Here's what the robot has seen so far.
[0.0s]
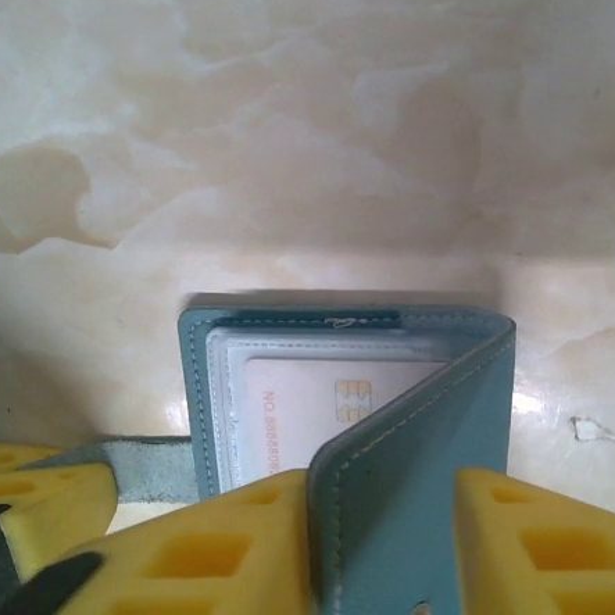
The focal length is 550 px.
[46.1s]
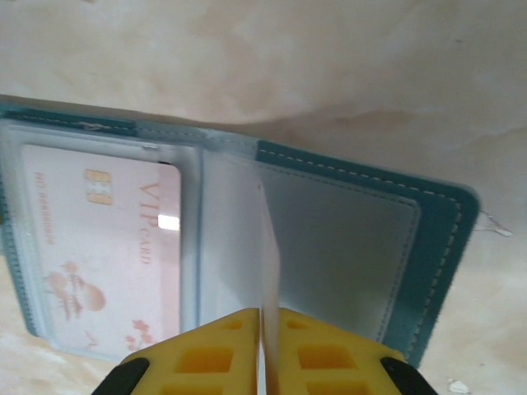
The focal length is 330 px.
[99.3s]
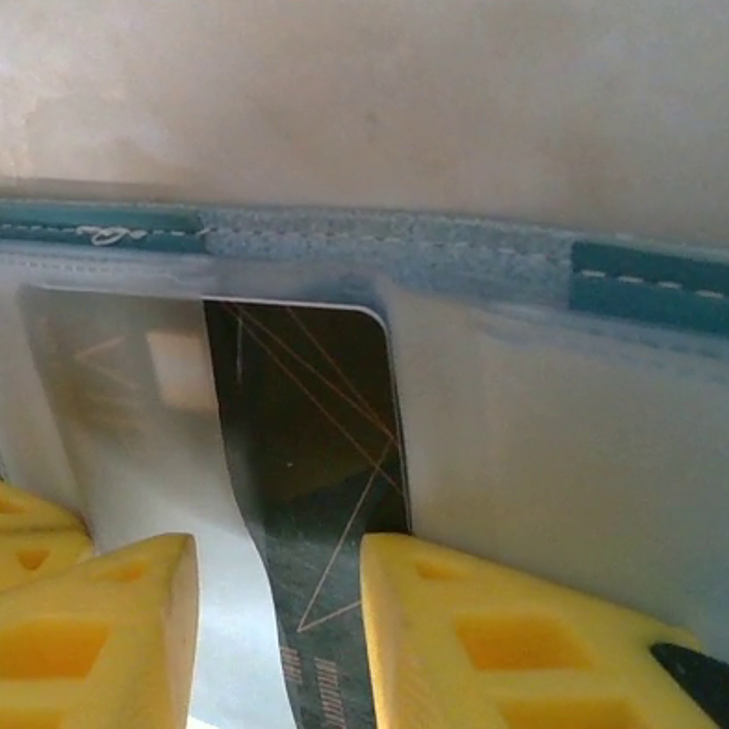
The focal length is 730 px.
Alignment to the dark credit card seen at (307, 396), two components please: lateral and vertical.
3 mm to the right, then 23 mm up.
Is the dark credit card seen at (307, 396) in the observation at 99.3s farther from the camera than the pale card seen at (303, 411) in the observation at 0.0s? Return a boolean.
False
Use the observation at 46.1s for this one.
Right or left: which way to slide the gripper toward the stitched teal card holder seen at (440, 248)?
Right.
